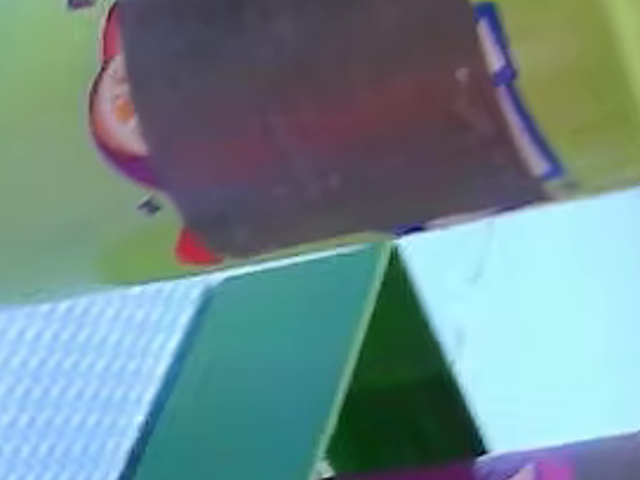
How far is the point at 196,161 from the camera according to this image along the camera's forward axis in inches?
8.28

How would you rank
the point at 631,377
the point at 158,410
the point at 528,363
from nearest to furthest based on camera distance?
the point at 158,410
the point at 528,363
the point at 631,377

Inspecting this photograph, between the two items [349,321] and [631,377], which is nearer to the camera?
[349,321]

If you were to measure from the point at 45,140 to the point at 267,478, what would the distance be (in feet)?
0.322

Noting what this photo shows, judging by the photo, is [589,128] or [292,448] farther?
[292,448]

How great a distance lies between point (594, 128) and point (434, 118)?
20mm

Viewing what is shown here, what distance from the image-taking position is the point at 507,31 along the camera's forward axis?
190 mm

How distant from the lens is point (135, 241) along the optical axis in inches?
8.82

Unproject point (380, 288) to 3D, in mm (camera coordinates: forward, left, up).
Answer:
(348, -13, -10)

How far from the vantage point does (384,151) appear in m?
0.202

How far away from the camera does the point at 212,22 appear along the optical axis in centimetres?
20.5

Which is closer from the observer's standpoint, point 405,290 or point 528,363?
point 405,290

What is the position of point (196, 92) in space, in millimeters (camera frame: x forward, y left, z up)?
(207, 16, 19)

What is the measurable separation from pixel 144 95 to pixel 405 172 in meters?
0.036

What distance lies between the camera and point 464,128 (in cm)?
19.7

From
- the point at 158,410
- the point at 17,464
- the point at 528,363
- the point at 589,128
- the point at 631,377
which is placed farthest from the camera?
the point at 631,377

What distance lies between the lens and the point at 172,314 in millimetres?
340

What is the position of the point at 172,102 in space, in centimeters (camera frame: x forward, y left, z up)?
(20.8, 1.9, 1.8)

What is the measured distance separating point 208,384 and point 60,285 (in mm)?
91

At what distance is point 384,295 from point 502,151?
0.153 m

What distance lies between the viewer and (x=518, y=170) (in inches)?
7.90

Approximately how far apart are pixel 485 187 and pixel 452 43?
2.1 cm

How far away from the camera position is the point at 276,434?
301 millimetres
